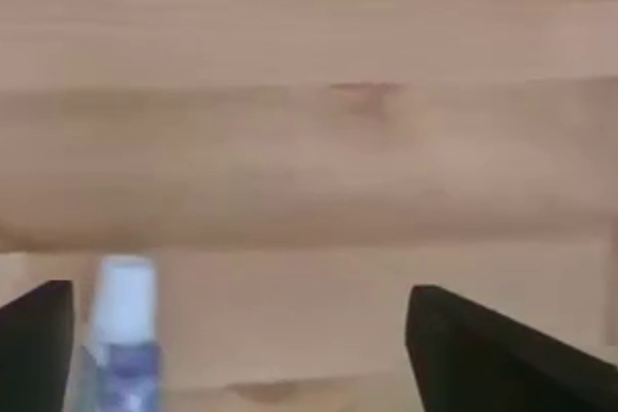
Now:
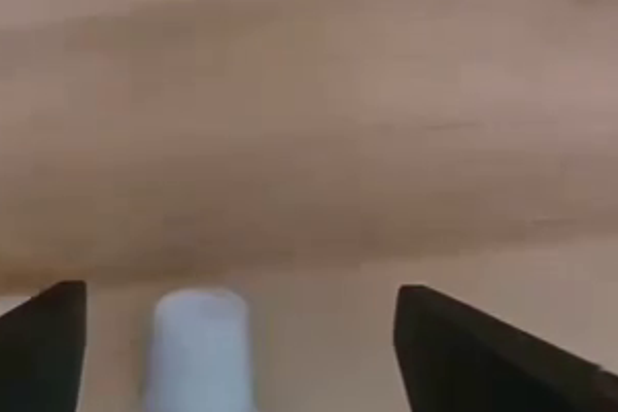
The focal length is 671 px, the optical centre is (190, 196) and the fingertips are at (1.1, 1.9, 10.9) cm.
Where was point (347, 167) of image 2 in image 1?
[217, 192]
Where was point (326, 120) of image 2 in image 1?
[206, 164]
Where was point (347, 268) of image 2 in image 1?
[214, 251]
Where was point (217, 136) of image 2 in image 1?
[142, 166]
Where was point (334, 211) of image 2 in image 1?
[209, 216]
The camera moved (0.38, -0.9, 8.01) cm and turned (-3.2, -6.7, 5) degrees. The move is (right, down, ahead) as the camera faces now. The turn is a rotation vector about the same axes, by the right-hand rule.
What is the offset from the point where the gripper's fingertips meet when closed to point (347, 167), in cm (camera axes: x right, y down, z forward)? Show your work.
In image 1: (217, 192)
Lens distortion: small
Corrected for the turn = (217, 192) rotated by (3.2, 6.7, -5) degrees = (294, 148)
Parallax in x = 294 - 347 = -53 px
Pixels from centre = 294 - 190 = 104 px
Depth = (focal length * move right - pixels from centre * move ahead) / parallax = (671 * 0.38 - 104 * 8.01) / (-53) = (254.98 - 833.04) / (-53) = -578.06 / (-53) = 10.9 cm
Right of the camera = (x - centre x) * depth / focal length = (347 - 190) * 10.9 / 671 = 2.6 cm
Down from the camera = (y - centre y) * depth / focal length = (167 - 196) * 10.9 / 671 = -0.5 cm
From the fingertips = (right, down, depth) - fingertips = (2.6, -0.5, 10.9) - (1.1, 1.9, 10.9) = (1.5, -2.4, 0.0) cm
Would the fingertips close on that exact spot? no
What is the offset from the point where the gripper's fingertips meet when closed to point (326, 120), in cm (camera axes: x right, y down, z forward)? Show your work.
In image 1: (206, 164)
Lens distortion: small
Corrected for the turn = (206, 164) rotated by (3.2, 6.7, -5) degrees = (281, 121)
Parallax in x = 281 - 326 = -45 px
Pixels from centre = 281 - 190 = 91 px
Depth = (focal length * move right - pixels from centre * move ahead) / parallax = (671 * 0.38 - 91 * 8.01) / (-45) = (254.98 - 728.91) / (-45) = -473.93 / (-45) = 10.5 cm
Right of the camera = (x - centre x) * depth / focal length = (326 - 190) * 10.5 / 671 = 2.1 cm
Down from the camera = (y - centre y) * depth / focal length = (120 - 196) * 10.5 / 671 = -1.2 cm
From the fingertips = (right, down, depth) - fingertips = (2.1, -1.2, 10.5) - (1.1, 1.9, 10.9) = (1.0, -3.1, -0.4) cm
Would the fingertips close on that exact spot? no
